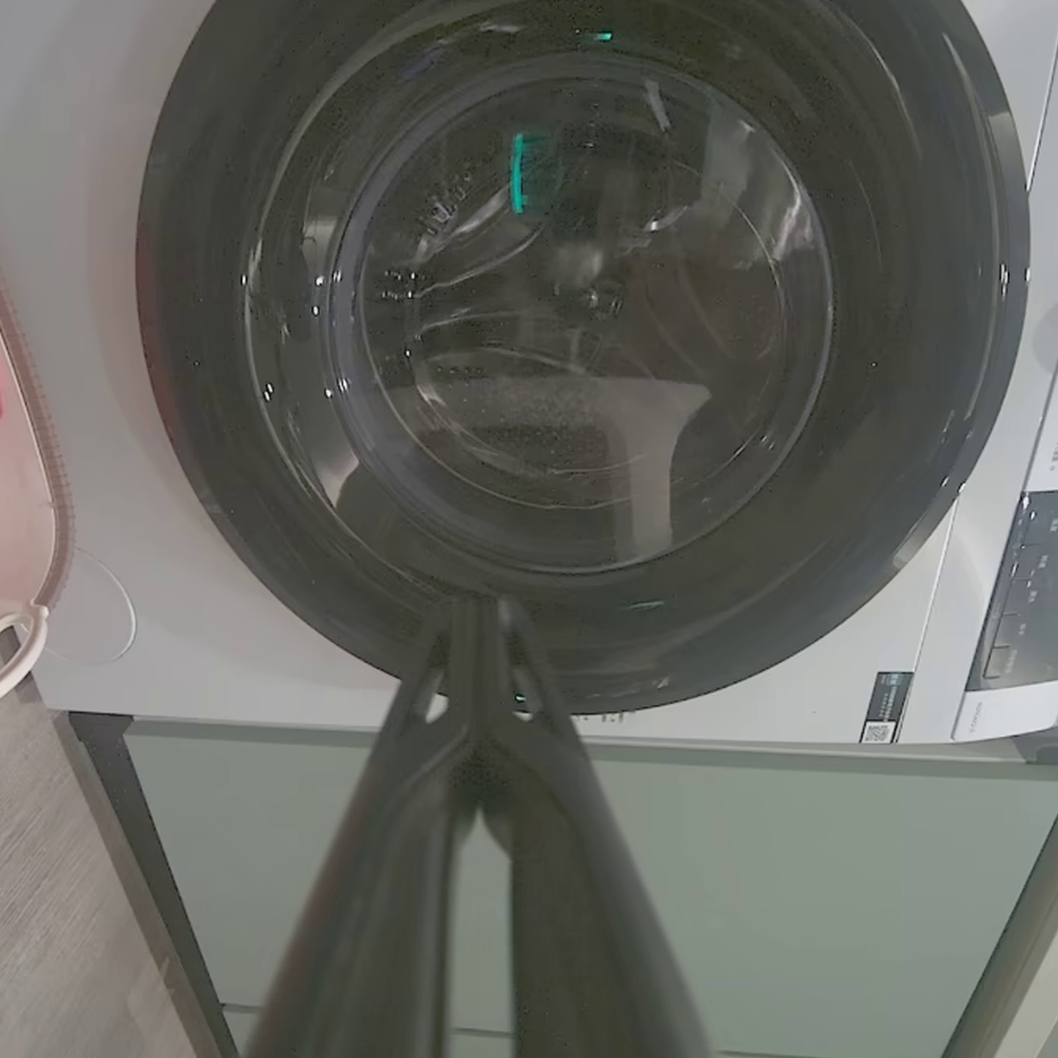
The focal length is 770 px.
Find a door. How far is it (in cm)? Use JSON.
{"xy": [580, 328], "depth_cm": 49.1}
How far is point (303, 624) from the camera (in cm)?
59.1
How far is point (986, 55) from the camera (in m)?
0.35
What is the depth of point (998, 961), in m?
0.71
